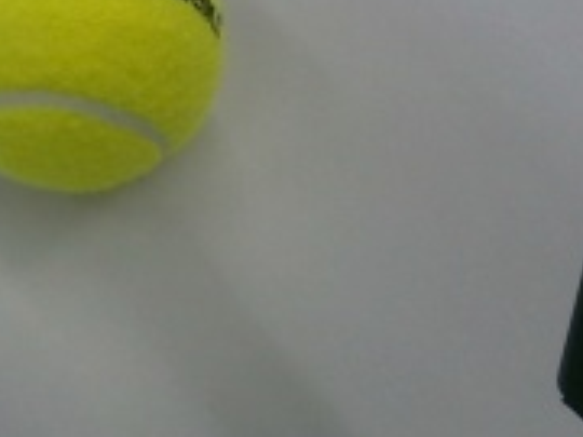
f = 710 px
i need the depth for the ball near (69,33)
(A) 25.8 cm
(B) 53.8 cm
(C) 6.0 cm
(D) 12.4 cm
D
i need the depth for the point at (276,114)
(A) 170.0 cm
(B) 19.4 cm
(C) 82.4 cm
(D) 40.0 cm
B
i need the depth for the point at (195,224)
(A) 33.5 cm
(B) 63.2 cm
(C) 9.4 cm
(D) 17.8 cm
D
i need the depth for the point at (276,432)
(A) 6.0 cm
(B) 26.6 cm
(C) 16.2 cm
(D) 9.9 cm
C
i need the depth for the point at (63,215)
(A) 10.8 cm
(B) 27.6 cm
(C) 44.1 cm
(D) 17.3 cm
D
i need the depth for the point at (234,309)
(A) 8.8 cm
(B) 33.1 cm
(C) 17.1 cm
C
